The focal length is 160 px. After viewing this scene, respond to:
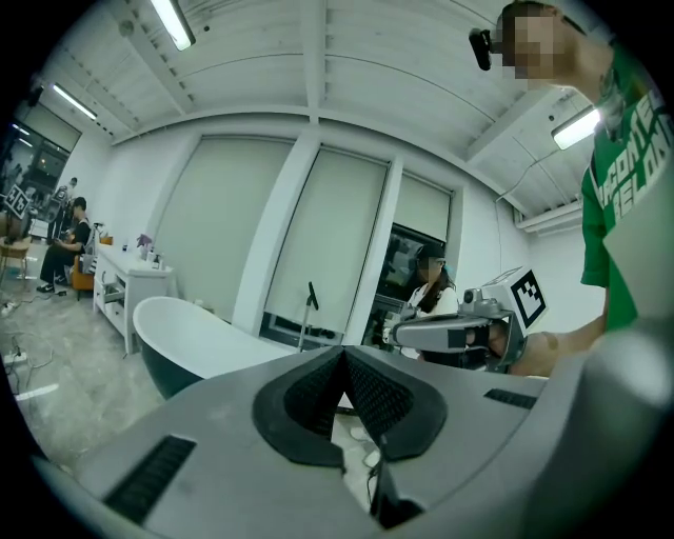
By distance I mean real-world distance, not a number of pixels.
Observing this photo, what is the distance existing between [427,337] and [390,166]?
186.4 centimetres

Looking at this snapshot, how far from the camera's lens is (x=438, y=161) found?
1.392m

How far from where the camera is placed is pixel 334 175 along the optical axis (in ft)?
5.031

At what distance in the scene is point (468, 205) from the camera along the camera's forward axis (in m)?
1.391

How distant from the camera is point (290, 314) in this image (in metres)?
1.400

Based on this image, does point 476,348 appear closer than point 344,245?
Yes

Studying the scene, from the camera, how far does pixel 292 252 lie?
4.745ft

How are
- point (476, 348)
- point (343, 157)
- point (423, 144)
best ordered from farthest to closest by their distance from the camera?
point (343, 157) > point (423, 144) > point (476, 348)

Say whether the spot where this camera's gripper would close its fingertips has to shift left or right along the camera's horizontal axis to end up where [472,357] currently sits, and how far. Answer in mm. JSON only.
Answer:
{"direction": "right", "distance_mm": 157}

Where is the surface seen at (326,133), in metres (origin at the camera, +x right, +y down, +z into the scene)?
(-0.122, -1.420, 1.369)

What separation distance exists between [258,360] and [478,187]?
9.155ft

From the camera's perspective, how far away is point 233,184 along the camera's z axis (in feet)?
4.814

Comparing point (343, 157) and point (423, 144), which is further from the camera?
point (343, 157)

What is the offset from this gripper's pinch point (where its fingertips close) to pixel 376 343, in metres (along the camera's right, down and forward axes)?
(0.369, 0.702, 1.358)

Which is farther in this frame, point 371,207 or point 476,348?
point 371,207

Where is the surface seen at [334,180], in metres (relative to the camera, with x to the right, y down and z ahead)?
(-0.044, -0.913, 1.529)

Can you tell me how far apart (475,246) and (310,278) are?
172.4cm

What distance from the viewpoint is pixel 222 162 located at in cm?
147.2

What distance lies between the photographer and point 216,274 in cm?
139.3

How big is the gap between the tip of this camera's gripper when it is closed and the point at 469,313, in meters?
0.180

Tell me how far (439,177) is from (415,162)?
0.342m

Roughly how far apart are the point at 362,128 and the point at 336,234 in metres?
1.226

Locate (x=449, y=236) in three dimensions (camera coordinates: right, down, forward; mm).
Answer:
(1222, -351, 1532)

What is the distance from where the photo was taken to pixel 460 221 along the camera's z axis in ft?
4.574

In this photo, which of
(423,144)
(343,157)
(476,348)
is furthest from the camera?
(343,157)

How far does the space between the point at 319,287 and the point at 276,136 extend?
1847 mm

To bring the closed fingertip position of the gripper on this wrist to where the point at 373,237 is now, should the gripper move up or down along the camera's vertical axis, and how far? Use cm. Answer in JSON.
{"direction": "up", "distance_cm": 33.7}
